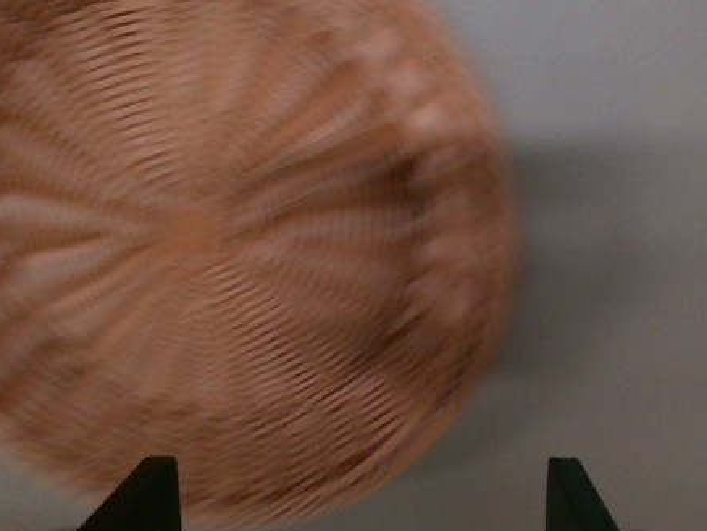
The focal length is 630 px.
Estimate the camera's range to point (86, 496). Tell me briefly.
The camera is 0.326 m from point (86, 496).

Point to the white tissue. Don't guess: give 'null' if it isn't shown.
null

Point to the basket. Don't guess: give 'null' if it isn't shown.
(184, 194)

